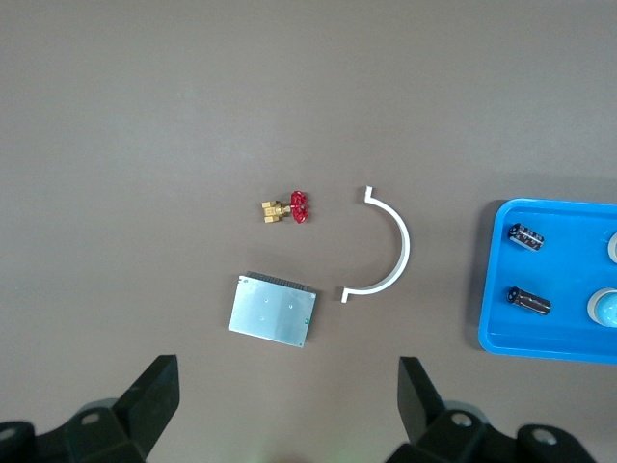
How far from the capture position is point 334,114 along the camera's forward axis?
607mm

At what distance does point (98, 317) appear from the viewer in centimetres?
67.5

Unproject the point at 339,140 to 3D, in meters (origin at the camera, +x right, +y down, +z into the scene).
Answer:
(0.046, -0.156, 0.612)

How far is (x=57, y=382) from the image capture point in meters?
0.697

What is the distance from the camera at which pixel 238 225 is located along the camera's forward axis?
640 mm

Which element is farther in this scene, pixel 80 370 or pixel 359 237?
pixel 80 370

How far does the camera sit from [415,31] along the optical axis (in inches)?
22.96

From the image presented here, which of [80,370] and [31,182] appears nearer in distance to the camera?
[31,182]

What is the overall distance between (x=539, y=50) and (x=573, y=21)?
0.061m

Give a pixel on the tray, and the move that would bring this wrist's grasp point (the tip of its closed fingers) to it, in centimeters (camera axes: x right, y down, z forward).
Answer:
(570, 288), offset (45.1, 2.9, 46.7)

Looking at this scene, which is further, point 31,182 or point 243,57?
point 31,182

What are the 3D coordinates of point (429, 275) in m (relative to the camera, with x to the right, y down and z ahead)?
(0.202, 0.068, 0.639)

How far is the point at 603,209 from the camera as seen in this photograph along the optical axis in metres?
0.576

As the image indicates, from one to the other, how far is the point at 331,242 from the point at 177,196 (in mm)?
273

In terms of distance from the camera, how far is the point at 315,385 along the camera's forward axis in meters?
0.677

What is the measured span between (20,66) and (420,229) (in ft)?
2.356

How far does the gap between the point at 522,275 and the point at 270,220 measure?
0.436m

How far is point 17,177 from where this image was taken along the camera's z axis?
64.3 cm
